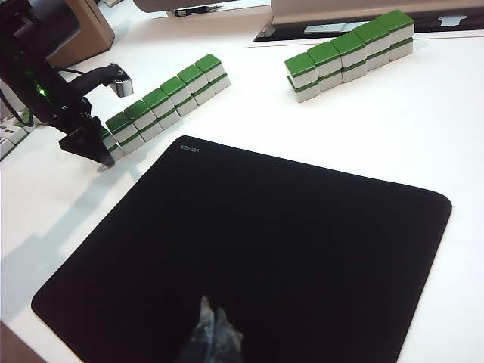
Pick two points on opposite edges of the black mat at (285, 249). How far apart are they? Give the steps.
Actual size ≈ 39.5 cm
Edges: (76, 249), (437, 249)
Size in the image = 437 - 76 = 361 px
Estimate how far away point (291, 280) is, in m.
0.308
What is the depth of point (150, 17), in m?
0.934
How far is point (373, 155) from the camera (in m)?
0.373
